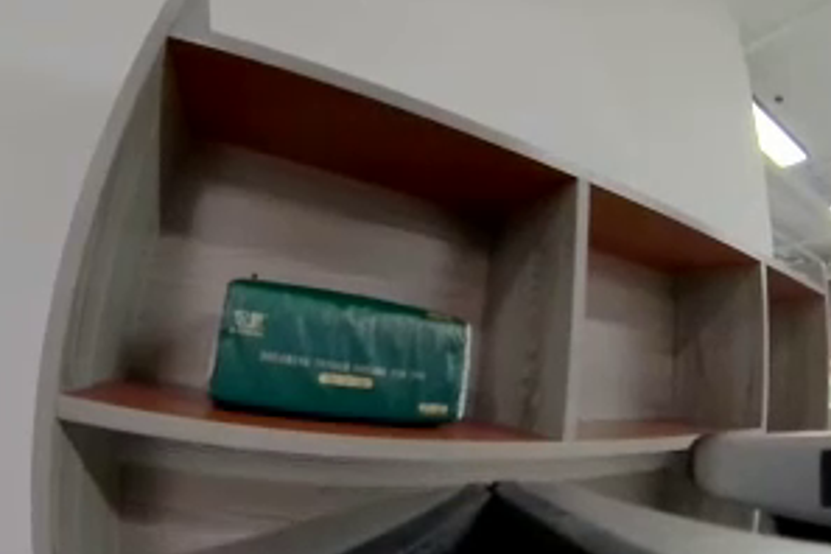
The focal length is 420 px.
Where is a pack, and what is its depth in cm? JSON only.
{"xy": [339, 356], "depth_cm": 24.4}
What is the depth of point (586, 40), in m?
0.563
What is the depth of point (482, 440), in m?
0.260
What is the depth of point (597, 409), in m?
0.471
